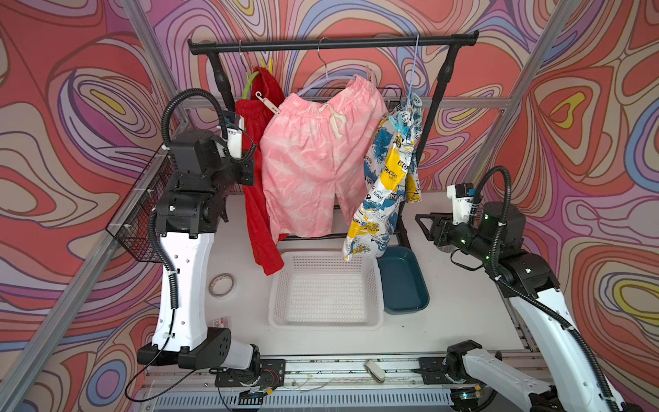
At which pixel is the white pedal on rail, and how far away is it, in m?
(369, 366), 0.745 m
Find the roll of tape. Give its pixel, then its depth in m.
(223, 285), 0.924 m
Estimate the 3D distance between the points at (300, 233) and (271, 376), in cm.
44.7
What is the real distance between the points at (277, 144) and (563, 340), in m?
0.670
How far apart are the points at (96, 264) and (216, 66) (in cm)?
52.7
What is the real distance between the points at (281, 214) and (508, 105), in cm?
90.0
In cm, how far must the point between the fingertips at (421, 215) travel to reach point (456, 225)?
11.0
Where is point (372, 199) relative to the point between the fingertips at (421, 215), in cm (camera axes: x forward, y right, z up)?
-4.2, -13.5, 4.0
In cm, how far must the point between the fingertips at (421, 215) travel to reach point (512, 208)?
21.9
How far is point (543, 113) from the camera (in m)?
0.792
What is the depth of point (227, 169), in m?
0.485
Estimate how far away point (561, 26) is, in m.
0.727
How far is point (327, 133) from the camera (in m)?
0.705
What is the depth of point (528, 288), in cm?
41.9
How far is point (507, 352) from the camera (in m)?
0.712
